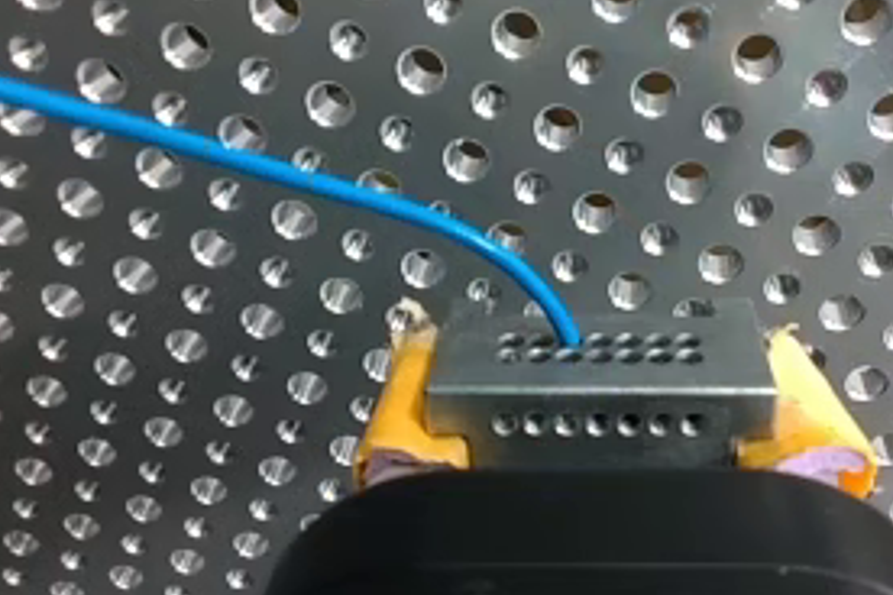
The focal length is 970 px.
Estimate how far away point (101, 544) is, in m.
0.257
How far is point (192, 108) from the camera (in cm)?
19.2
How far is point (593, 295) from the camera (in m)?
0.208
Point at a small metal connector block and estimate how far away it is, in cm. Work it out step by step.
Pixel: (639, 399)
Opposite edges: (427, 400), (773, 383)
Apparent size = √((773 - 427)² + (400 - 383)²) = 346 px
True size ≈ 4.0 cm
Depth = focal length × true size / apparent size = 970 × 4.0 / 346 = 11.2 cm
